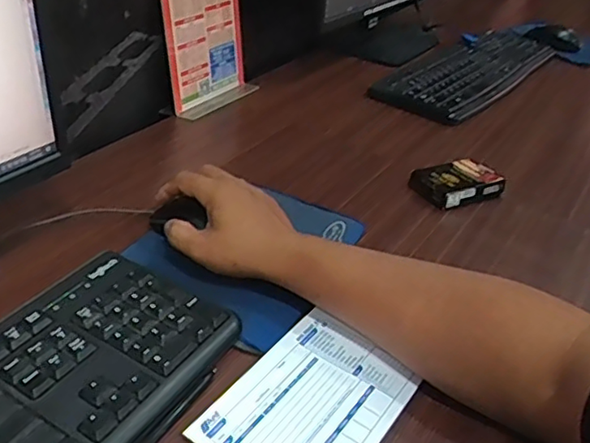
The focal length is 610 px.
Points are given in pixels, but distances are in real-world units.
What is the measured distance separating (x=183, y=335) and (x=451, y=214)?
1.166 ft

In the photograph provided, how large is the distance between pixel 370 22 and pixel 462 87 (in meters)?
0.32

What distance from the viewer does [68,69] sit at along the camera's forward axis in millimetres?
678

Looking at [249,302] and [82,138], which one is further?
[82,138]

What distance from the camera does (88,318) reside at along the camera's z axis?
46.1 centimetres

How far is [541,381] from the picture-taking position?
40.3cm

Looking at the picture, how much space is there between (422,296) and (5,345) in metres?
0.30

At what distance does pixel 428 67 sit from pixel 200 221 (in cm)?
64.0

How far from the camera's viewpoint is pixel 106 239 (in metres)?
0.58

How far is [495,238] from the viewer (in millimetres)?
624

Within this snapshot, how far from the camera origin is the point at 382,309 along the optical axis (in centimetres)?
45.7

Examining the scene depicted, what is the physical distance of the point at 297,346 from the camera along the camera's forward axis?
0.48m

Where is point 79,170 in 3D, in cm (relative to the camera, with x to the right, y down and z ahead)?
(-22.2, -5.2, 62.6)

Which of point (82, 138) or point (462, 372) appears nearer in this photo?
point (462, 372)

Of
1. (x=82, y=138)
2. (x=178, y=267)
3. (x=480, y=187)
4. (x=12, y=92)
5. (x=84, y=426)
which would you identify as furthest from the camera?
(x=82, y=138)

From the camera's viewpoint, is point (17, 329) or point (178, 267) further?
point (178, 267)

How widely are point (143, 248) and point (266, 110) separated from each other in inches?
14.40

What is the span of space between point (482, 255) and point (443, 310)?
0.20 metres

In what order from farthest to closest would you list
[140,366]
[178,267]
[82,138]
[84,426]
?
[82,138], [178,267], [140,366], [84,426]

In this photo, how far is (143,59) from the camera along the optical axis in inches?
30.04

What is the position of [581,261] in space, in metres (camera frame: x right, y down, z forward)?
(0.300, 0.042, 0.637)

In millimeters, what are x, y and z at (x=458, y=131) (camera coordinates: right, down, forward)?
(243, -134, 907)

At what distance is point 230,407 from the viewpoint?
425mm
